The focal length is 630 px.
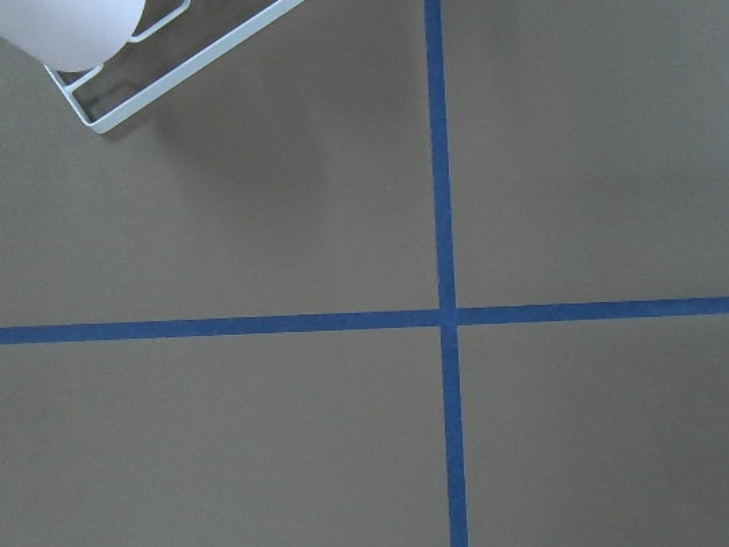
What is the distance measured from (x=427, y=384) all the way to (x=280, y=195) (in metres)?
0.142

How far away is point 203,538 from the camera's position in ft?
1.195

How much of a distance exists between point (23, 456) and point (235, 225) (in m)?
0.184

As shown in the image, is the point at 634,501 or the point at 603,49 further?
the point at 603,49

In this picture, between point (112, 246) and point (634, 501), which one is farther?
point (112, 246)

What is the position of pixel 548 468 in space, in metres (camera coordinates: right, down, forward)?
(0.106, 0.113, 0.358)

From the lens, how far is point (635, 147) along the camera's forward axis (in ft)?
1.230

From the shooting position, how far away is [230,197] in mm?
384

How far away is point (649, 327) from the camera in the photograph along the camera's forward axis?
363 millimetres

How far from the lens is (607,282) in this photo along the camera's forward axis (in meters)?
0.367

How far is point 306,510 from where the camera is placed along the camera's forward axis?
14.27 inches

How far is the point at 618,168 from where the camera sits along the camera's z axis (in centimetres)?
37.4

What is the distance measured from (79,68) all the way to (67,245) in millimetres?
118

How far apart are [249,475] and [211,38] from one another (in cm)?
26.2

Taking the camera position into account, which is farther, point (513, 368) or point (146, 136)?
point (146, 136)

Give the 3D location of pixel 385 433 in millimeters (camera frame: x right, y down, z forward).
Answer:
(12, 93, 365)

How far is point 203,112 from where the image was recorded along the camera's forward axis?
39.0 centimetres

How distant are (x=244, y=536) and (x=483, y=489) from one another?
14.1 cm

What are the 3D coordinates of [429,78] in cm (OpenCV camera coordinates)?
(3.9, -11.8, 38.6)

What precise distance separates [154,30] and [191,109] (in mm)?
53

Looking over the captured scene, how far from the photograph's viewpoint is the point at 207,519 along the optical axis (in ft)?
1.198
